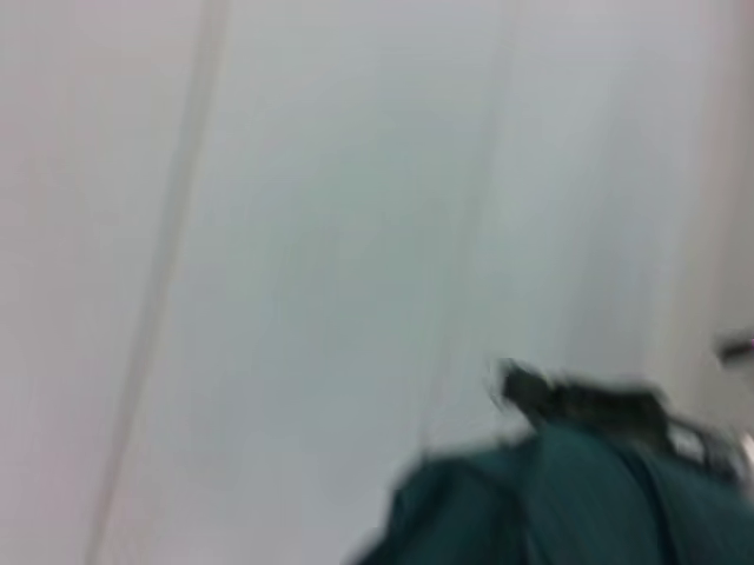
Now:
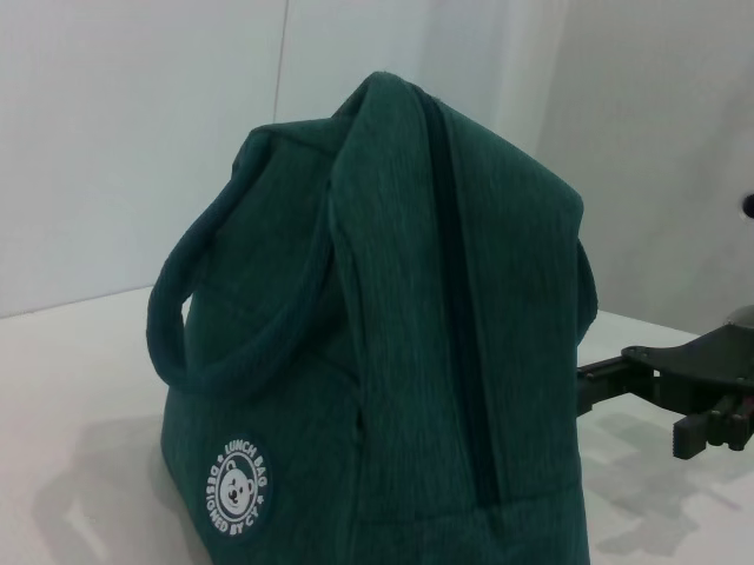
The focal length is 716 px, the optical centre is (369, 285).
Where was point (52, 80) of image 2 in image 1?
[226, 350]
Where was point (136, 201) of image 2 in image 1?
[274, 468]
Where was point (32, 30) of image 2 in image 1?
[219, 306]
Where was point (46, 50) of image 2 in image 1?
[227, 323]
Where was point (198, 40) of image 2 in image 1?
[356, 320]
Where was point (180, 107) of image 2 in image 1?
[330, 379]
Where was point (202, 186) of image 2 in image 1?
[336, 456]
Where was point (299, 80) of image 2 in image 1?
[440, 359]
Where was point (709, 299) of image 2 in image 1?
out of view
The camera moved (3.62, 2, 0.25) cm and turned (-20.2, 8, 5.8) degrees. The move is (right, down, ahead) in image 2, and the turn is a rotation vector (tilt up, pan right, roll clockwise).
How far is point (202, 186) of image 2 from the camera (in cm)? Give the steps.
In image 1: (336, 456)
Lens distortion: small
Without the rotation = (336, 456) rotated by (20.2, -8, -5.8) degrees = (240, 208)
Shift in x = 240 - 202 = 38 px
Pixels from centre = 240 - 369 = -129 px
Depth = (focal length * move right - pixels from centre * move ahead) / shift = (716 * 3.62 - (-129) * 0.25) / 38 = (2591.92 - (-32.25)) / 38 = 2624.17 / 38 = 69.1 cm
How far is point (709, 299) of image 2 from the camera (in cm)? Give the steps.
In image 1: out of view, so can't triangulate
Estimated depth ~ 151.8 cm
